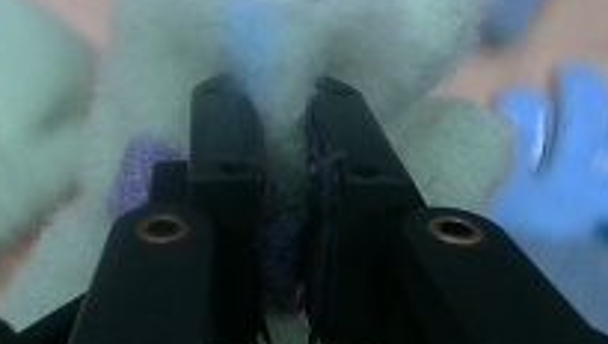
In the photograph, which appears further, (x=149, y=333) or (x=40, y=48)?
(x=40, y=48)

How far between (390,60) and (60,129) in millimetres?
125

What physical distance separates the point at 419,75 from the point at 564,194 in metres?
0.136

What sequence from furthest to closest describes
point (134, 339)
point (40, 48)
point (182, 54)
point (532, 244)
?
1. point (532, 244)
2. point (40, 48)
3. point (182, 54)
4. point (134, 339)

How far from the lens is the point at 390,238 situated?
0.239 ft

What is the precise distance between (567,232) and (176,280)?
0.579ft

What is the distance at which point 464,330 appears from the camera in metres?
0.058

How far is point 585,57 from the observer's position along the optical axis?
0.844 ft

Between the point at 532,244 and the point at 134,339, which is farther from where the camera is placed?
the point at 532,244

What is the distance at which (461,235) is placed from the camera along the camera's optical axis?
0.071m

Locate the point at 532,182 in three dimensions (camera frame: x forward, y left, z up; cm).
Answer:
(22.0, -7.1, -0.2)

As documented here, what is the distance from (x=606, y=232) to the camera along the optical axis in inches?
8.35

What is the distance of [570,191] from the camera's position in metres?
0.219

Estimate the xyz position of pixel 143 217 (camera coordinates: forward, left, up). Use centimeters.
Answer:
(6.6, 1.7, -0.5)

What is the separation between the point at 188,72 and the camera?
9.8 centimetres

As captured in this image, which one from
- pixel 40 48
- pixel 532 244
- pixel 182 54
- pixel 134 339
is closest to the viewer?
pixel 134 339

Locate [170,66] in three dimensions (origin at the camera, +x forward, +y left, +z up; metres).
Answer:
(0.098, 0.021, 0.016)

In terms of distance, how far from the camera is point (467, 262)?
66mm

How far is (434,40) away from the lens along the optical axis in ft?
0.310

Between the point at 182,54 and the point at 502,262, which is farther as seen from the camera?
the point at 182,54

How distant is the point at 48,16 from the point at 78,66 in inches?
0.81

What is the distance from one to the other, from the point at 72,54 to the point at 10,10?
2.5 centimetres

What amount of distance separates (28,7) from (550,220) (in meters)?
0.177
